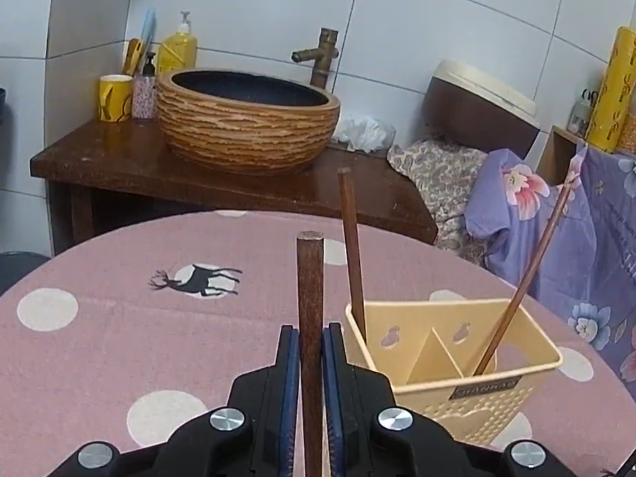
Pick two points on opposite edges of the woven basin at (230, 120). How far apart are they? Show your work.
True span ≈ 33.2 cm
Edges: (158, 107), (329, 138)
Apparent span = √((329 - 158)² + (138 - 107)²) = 174 px
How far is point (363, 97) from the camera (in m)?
1.114
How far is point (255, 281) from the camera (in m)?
0.511
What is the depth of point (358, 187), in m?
0.851
